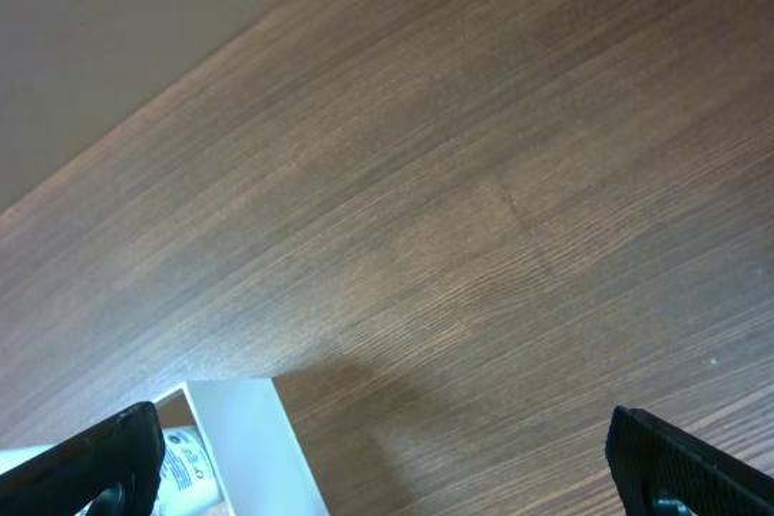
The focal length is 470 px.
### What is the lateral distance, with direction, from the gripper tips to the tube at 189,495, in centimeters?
11.6 centimeters to the left

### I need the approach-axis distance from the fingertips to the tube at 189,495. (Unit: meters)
0.106 meters

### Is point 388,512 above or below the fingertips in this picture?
below

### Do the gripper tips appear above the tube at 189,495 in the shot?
yes

